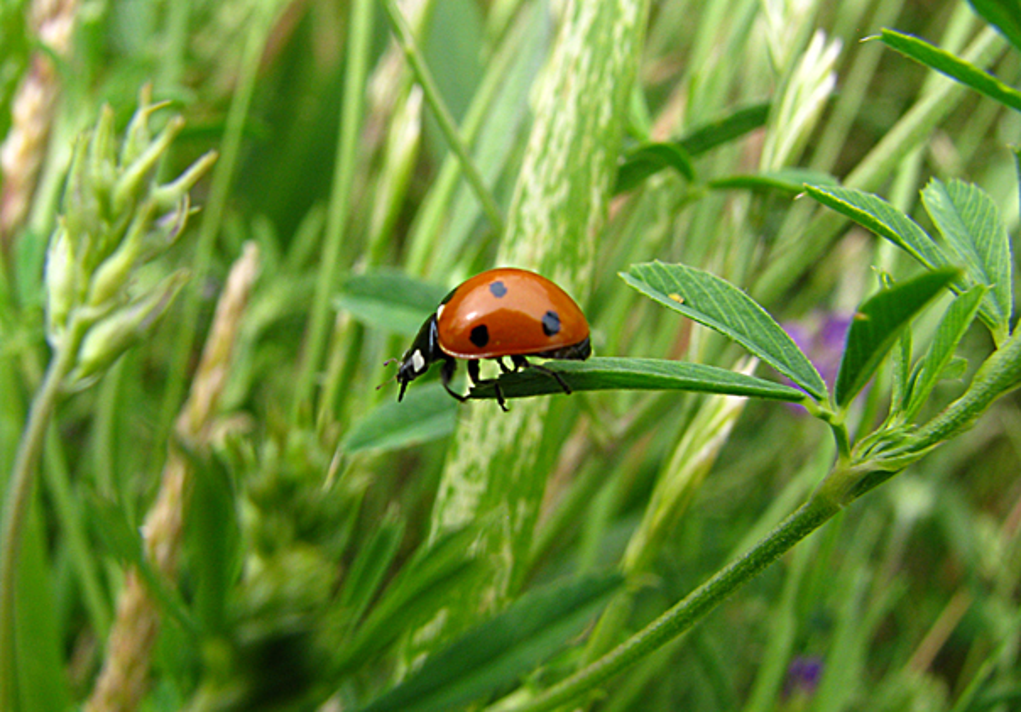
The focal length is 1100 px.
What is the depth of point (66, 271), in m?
0.046
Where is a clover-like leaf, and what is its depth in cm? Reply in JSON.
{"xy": [727, 317], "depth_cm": 4.3}
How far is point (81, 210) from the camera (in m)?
0.046
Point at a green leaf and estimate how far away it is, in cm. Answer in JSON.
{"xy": [636, 379], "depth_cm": 4.0}
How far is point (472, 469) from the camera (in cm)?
5.5
